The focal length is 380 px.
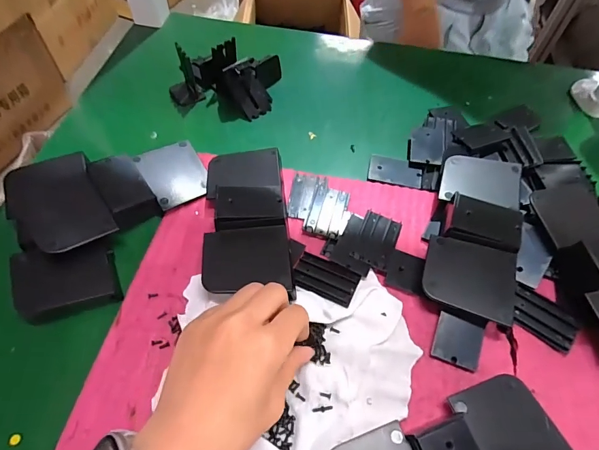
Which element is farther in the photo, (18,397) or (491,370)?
(18,397)

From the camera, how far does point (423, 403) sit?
28.7 cm

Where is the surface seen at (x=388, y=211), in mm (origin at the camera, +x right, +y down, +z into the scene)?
(88, -14, 380)

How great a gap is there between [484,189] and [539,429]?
0.196 metres

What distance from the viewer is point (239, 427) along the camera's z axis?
211 millimetres

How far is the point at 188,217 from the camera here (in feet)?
1.194

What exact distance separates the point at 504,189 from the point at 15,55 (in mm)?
1474

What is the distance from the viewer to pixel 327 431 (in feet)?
0.883

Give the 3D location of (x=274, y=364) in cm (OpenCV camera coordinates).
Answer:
(-1.5, 8.2, 22.6)

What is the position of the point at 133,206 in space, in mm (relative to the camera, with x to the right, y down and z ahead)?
(-150, -17, 346)

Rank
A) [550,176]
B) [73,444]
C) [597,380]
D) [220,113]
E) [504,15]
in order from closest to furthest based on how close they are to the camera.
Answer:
[73,444], [597,380], [550,176], [220,113], [504,15]

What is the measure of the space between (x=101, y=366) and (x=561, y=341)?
1.184ft

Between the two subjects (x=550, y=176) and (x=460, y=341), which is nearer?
(x=460, y=341)

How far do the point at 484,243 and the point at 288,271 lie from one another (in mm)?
162

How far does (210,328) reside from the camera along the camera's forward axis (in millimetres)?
236

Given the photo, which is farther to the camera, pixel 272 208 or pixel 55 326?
pixel 55 326

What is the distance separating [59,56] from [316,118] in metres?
1.502

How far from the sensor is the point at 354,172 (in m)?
0.408

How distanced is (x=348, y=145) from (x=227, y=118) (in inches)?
5.71

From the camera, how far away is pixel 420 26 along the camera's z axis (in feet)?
1.997

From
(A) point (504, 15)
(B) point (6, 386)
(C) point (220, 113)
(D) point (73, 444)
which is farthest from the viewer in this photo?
(A) point (504, 15)

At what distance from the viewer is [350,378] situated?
0.946 feet

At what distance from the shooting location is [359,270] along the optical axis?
334 millimetres
